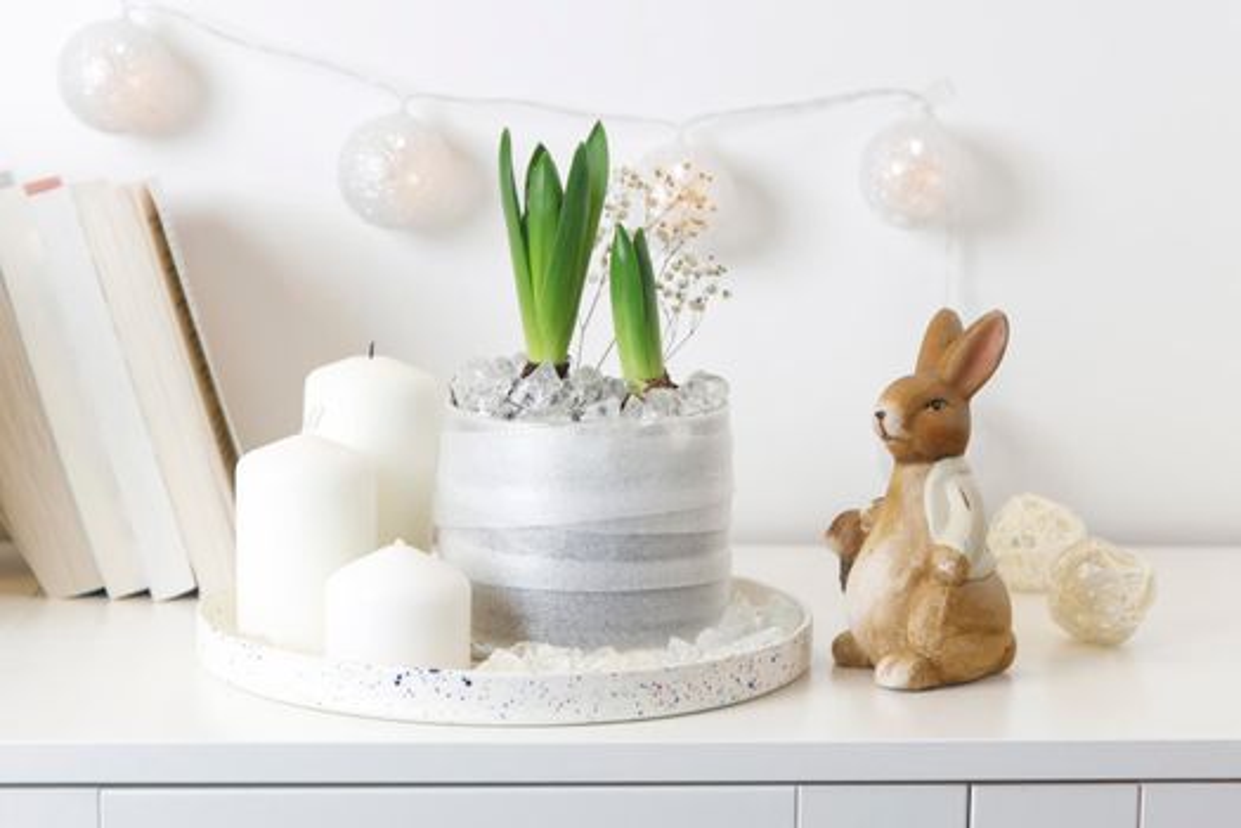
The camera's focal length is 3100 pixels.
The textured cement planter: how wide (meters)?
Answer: 0.14 meters
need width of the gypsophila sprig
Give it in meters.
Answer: 0.06 meters
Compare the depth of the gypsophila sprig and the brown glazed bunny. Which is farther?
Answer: The gypsophila sprig
